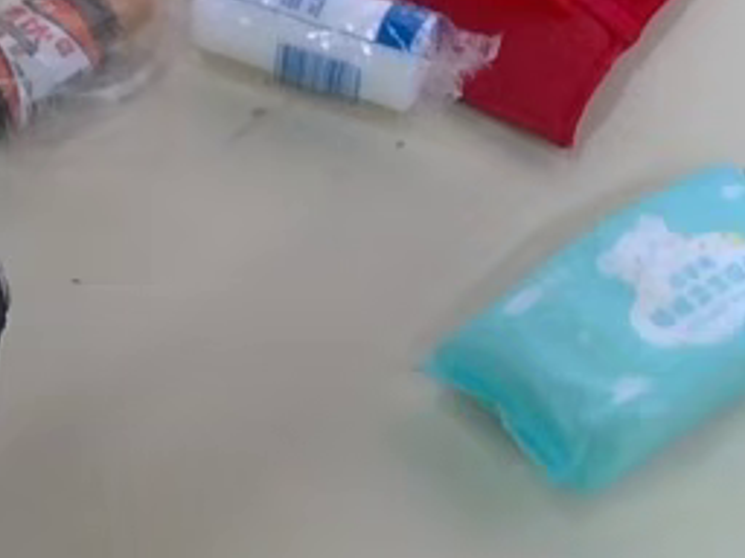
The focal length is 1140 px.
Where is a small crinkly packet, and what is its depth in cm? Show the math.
Location: (632, 335)
Edges: (585, 233), (714, 412)
Apparent span = √((714 − 585)² + (412 − 233)²) = 221 px
Actual span ≈ 4.7 cm
Distance = focal length × actual span ÷ apparent span = 1140 × 4.7 ÷ 221 = 24.2 cm
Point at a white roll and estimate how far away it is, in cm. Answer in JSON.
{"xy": [315, 30], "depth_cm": 30.3}
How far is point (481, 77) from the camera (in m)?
0.308
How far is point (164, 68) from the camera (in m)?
0.311
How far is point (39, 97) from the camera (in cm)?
29.3
